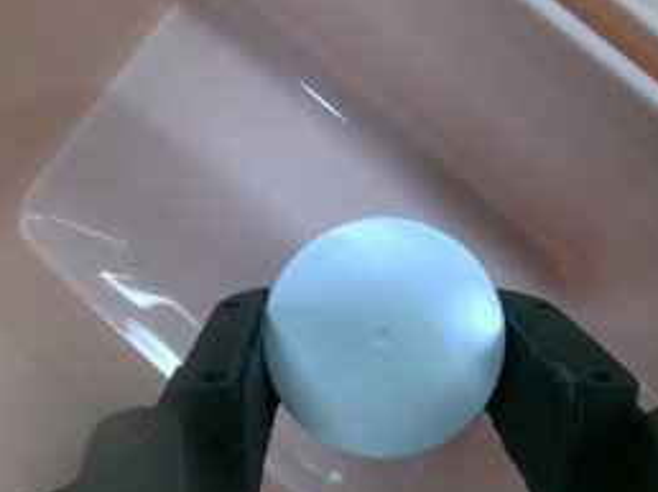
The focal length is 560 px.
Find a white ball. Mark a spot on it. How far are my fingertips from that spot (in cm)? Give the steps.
Where the fingertips would meet: pixel (374, 332), depth ≈ 11.2 cm
White ball: pixel (386, 317), depth ≈ 8.3 cm
Forward = object depth - fingertip depth = 8.3 - 11.2 = -2.9 cm
Right of the fingertips ≈ -0.1 cm
Down from the fingertips ≈ -0.4 cm
Straight-line distance = sqrt(forward^2 + right^2 + down^2) = sqrt((-2.9)^2 + (-0.1)^2 + (-0.4)^2) = 2.9 cm
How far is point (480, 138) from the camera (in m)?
0.198
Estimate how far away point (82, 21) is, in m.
0.206
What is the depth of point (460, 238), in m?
0.221
